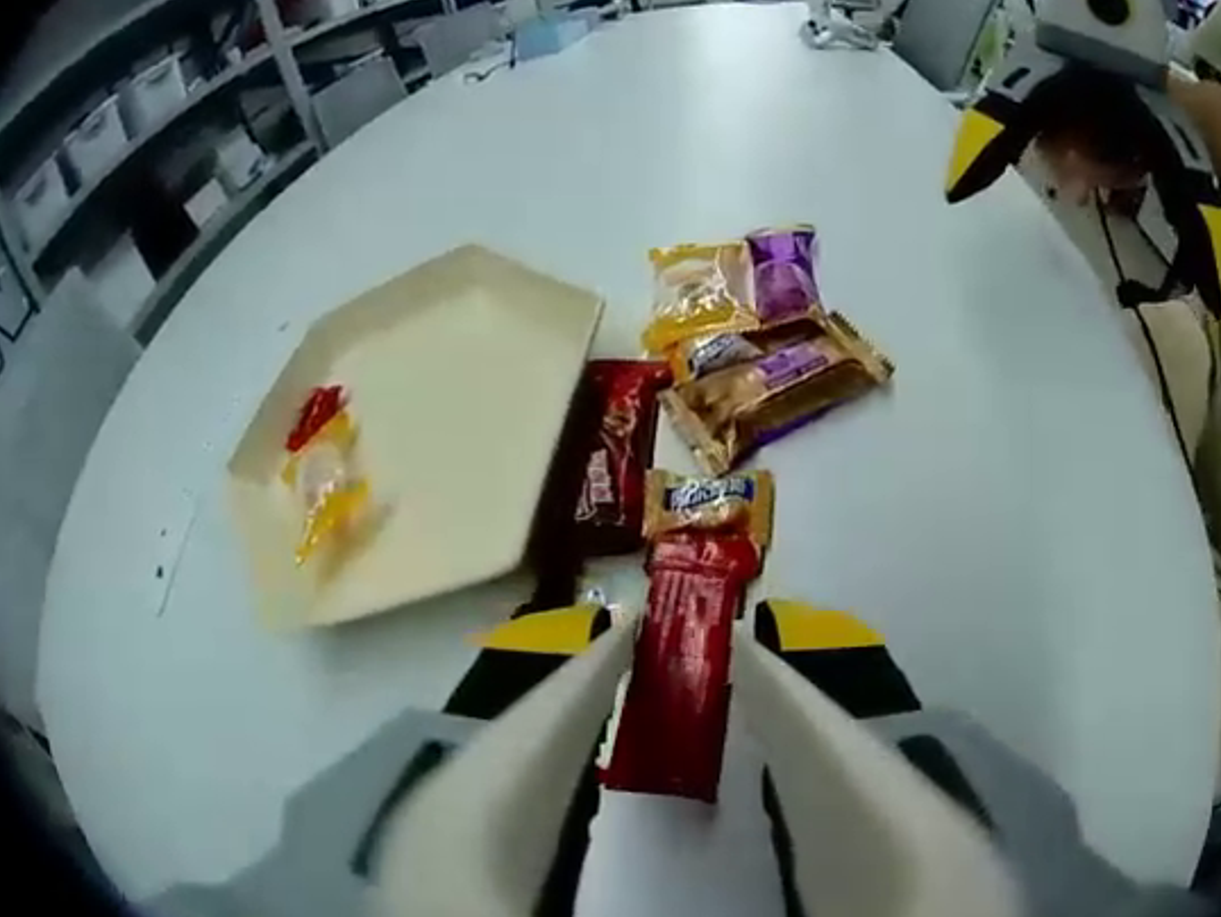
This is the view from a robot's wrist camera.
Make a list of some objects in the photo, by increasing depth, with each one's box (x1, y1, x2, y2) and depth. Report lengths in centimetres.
- dark red snack packet: [601, 533, 760, 804], 10.6 cm
- brown snack packet: [642, 470, 774, 552], 15.2 cm
- yellow snack packet: [281, 409, 370, 565], 15.8 cm
- dark red snack packet: [574, 361, 670, 556], 16.5 cm
- brown snack packet: [660, 313, 894, 474], 17.4 cm
- dark red snack packet: [286, 386, 345, 454], 20.3 cm
- yellow snack packet: [642, 241, 758, 356], 20.9 cm
- purple snack packet: [747, 225, 822, 325], 21.4 cm
- beige hexagonal tray: [229, 245, 604, 629], 21.5 cm

